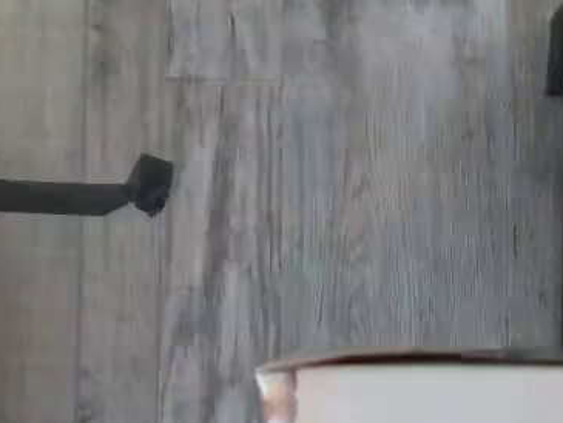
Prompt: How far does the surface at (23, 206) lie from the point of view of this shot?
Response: 546 millimetres

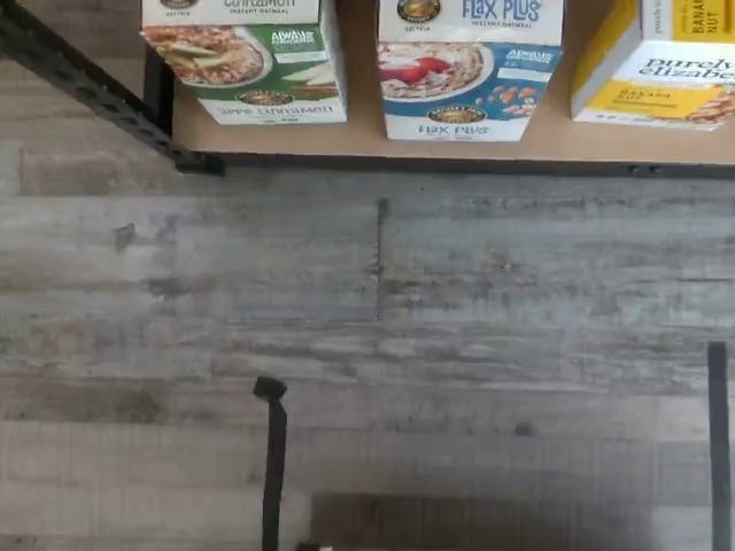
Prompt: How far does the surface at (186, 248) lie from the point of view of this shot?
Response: 757 millimetres

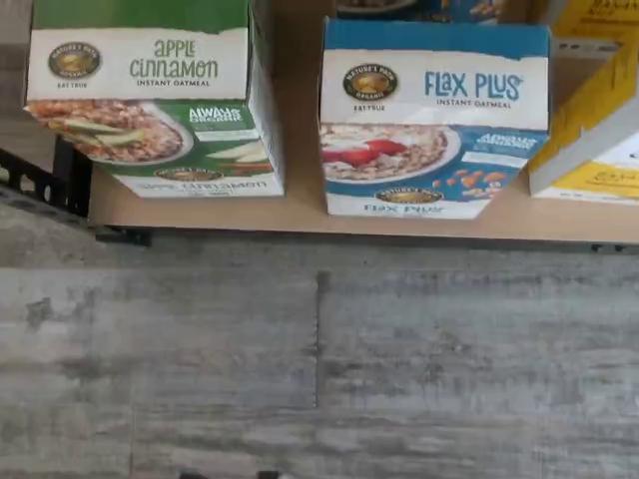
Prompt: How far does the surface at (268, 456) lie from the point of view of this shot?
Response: 578 millimetres

